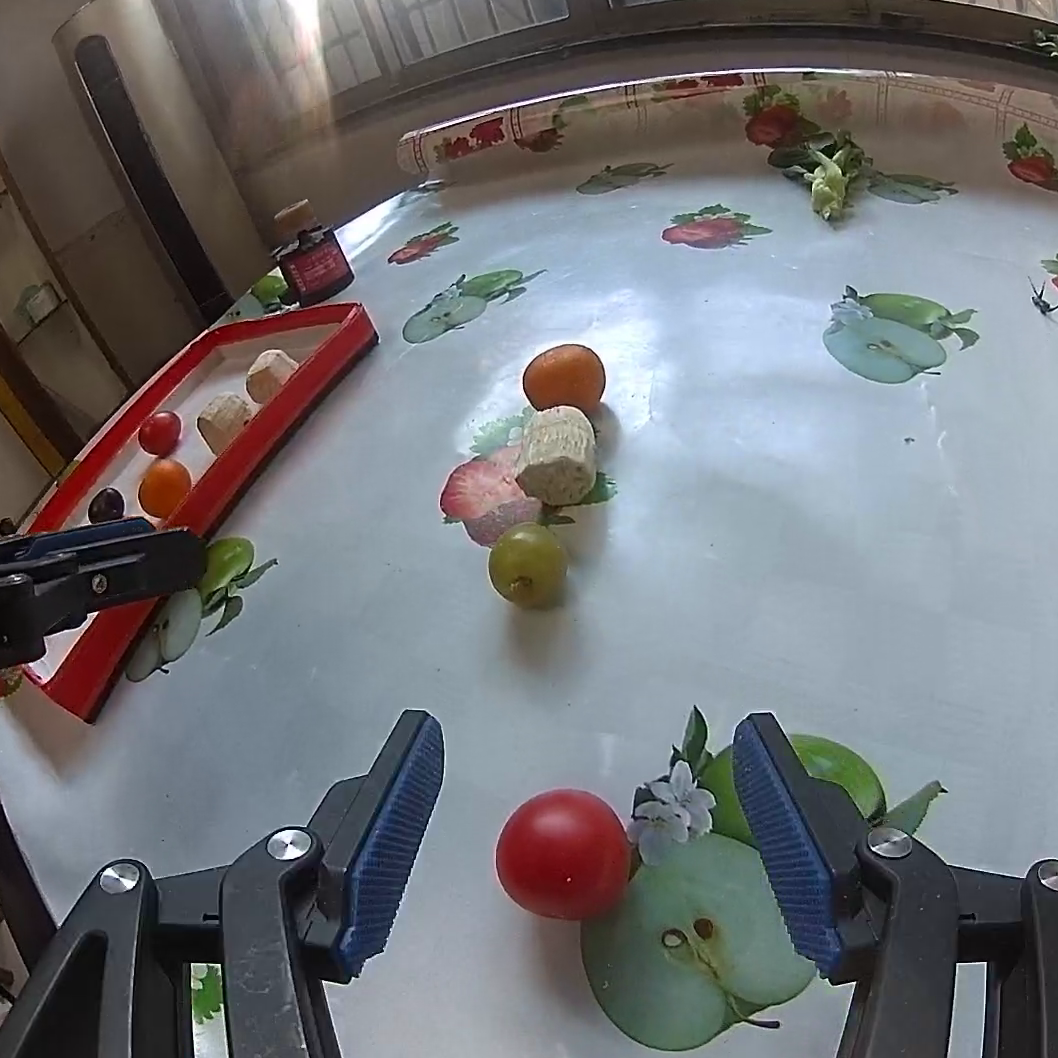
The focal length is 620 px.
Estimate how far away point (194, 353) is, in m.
0.420
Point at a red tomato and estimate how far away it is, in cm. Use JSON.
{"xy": [559, 848], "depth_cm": 12.7}
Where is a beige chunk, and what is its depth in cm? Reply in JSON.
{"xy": [554, 474], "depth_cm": 21.6}
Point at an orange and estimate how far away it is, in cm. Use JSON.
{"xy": [565, 374], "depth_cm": 24.5}
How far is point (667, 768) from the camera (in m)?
0.159
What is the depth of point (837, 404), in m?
0.233
